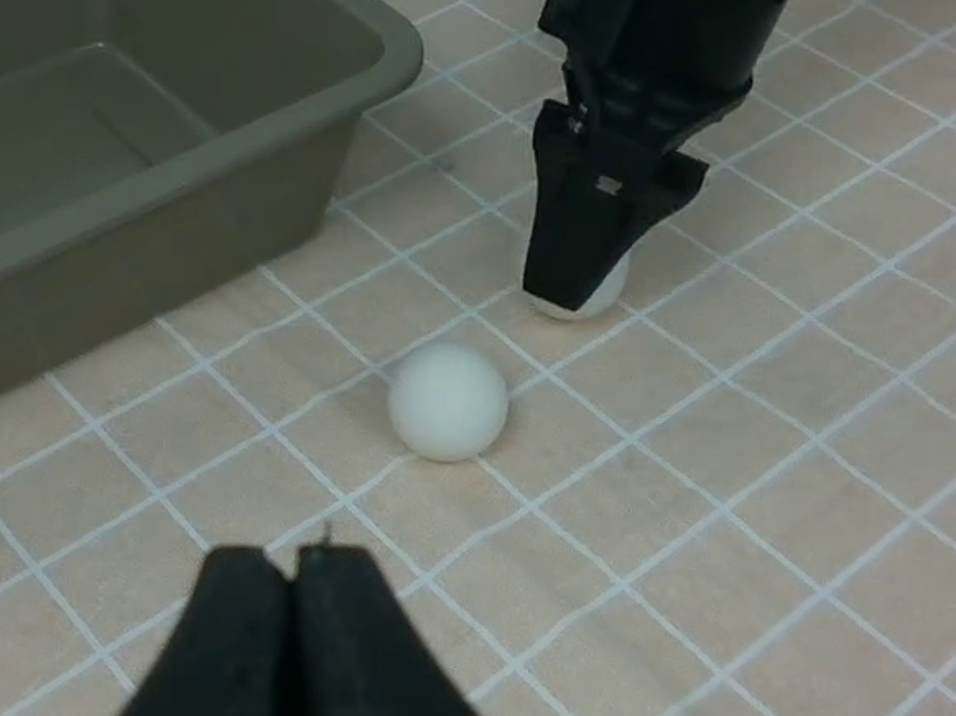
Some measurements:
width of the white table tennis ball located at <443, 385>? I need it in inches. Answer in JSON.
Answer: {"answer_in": 1.6}
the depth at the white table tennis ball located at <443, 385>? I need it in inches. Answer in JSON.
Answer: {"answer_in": 19.4}
